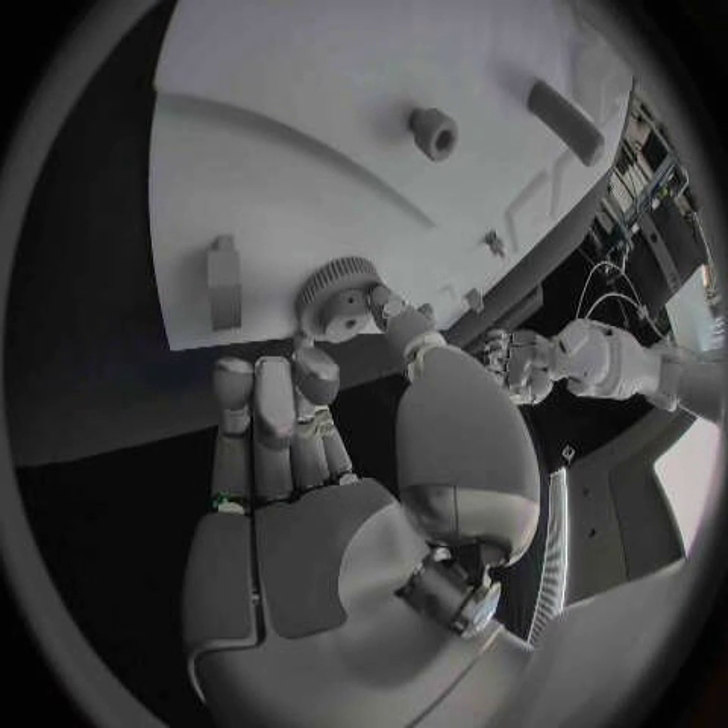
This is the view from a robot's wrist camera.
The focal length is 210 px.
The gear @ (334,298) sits 13 cm from the camera.
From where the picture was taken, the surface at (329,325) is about 13 cm away.
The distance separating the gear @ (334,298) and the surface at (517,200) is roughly 17 cm.
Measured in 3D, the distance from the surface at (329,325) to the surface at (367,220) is 6 cm.
